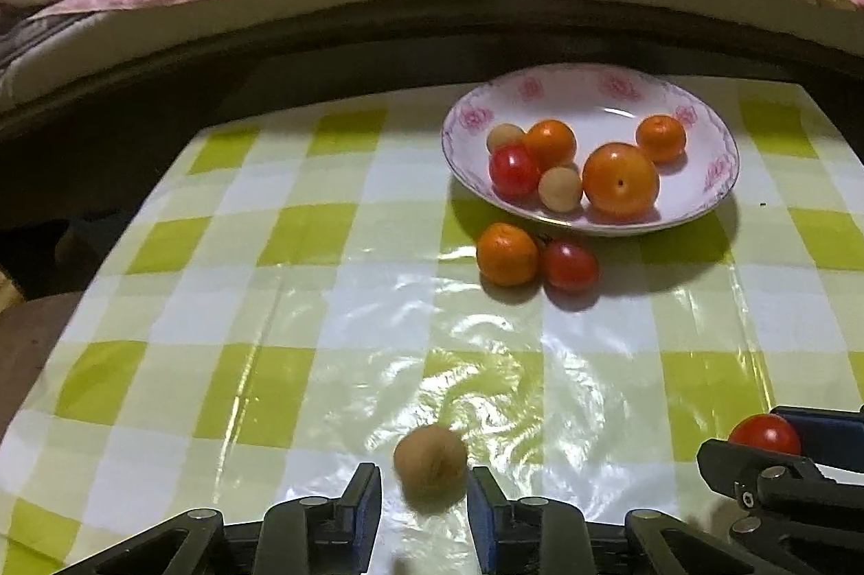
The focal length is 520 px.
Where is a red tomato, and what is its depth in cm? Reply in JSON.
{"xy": [569, 265], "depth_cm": 24.1}
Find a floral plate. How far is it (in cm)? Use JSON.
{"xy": [713, 171], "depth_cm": 26.0}
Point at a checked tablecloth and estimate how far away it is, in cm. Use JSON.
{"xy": [222, 308], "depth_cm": 28.6}
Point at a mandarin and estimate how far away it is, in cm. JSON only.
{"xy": [506, 254], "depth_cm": 24.8}
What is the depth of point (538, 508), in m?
0.11
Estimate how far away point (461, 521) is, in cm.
20.0
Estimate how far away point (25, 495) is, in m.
0.22
